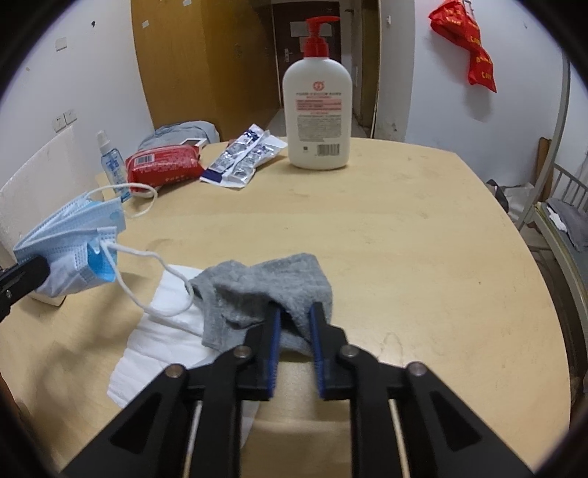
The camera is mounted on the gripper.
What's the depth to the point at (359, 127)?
Somewhere near 2.490 m.
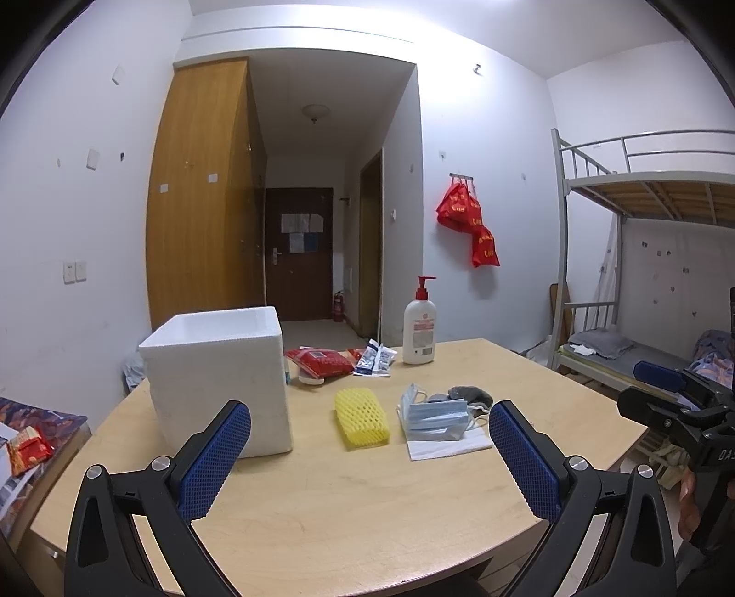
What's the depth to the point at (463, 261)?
Somewhere near 1.893 m.
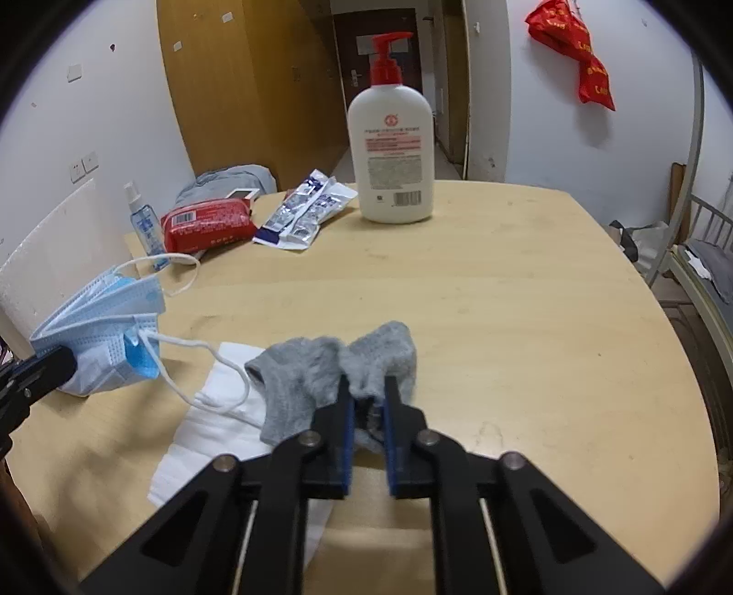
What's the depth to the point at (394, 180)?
Somewhere near 0.250 m.
